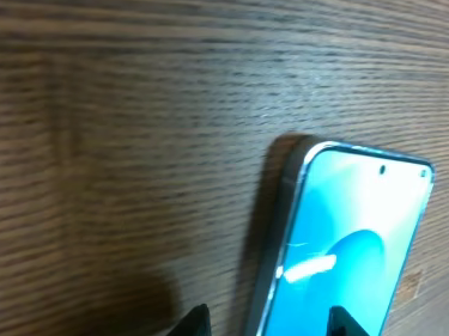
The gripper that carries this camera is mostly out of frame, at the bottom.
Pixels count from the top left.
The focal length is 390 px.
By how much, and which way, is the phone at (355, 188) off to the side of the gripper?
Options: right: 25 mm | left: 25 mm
right: 25 mm
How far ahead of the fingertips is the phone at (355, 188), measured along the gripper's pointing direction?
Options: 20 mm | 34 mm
34 mm
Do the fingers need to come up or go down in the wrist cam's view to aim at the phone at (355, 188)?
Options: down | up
up
